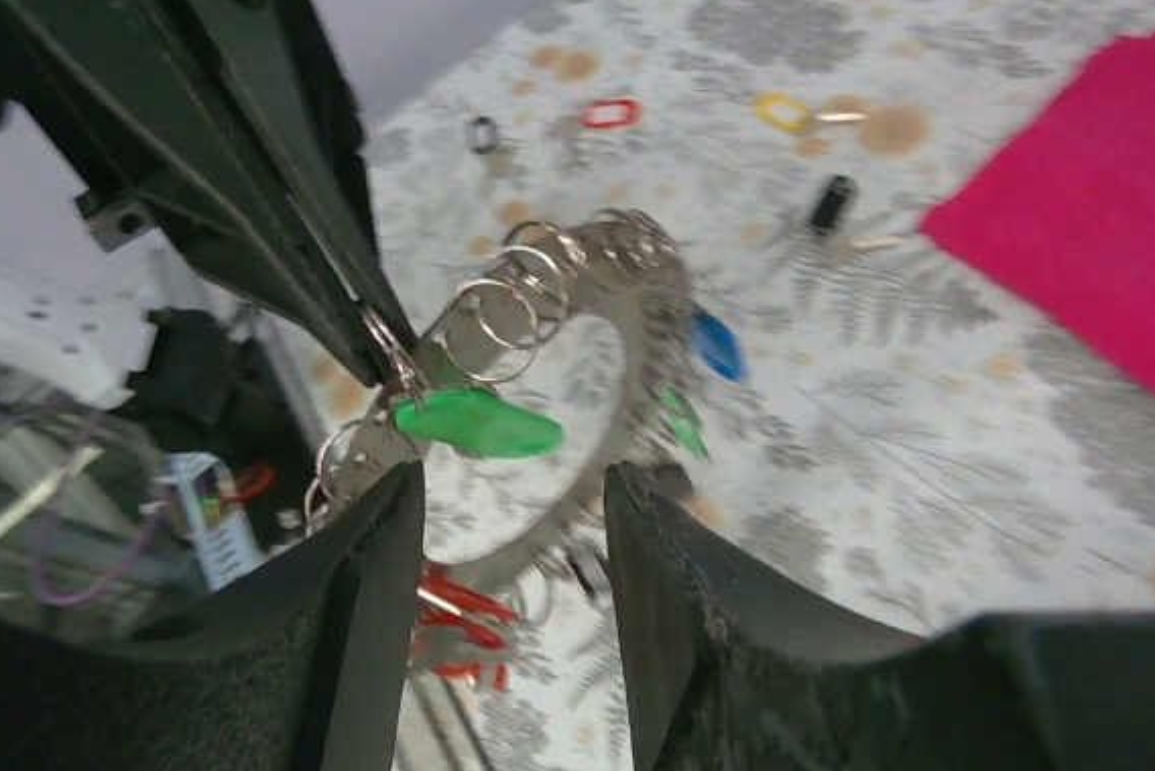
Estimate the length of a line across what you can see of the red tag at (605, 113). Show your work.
True size ≈ 5.0 cm
Opposite edges: (582, 116), (640, 110)
Apparent size = √((640 - 582)² + (116 - 110)²) = 58 px
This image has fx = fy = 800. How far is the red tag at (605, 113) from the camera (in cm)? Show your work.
Distance from the camera = focal length × true size / apparent size = 800 × 5.0 / 58 = 69.0 cm
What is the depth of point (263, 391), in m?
0.632
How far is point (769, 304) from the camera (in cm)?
53.4
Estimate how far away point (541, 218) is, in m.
0.644
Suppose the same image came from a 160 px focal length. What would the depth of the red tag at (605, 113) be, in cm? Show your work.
Distance from the camera = focal length × true size / apparent size = 160 × 5.0 / 58 = 13.8 cm
